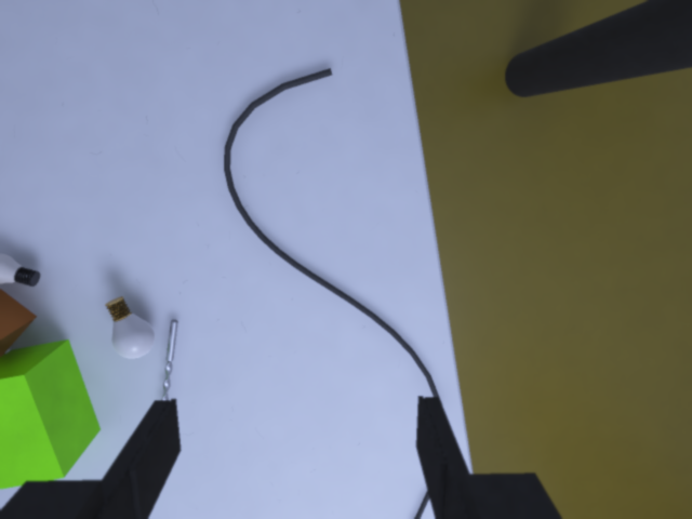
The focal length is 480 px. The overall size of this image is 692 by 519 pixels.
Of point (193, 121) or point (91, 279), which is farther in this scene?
point (91, 279)

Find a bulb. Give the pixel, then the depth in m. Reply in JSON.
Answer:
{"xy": [129, 331], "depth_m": 0.344}

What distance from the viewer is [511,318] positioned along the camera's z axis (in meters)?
1.145

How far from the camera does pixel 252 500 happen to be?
1.358 ft

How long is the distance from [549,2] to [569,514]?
125.6 centimetres

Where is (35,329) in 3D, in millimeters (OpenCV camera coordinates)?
(-236, 53, 368)

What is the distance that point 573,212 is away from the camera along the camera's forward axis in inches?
42.75

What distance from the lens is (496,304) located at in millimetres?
1134

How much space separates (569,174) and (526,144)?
12.2cm

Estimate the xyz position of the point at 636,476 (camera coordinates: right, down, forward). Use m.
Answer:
(0.764, 0.571, 1.273)

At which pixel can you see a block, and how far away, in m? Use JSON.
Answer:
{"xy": [42, 413], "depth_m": 0.326}

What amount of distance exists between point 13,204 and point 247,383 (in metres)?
0.213

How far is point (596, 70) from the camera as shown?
0.690m

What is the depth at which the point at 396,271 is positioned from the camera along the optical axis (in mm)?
368

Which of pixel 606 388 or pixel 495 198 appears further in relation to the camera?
pixel 606 388

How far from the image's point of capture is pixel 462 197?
106.7cm

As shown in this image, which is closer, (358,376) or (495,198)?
(358,376)

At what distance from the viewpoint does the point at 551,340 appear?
3.817 feet

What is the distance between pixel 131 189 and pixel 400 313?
218 millimetres
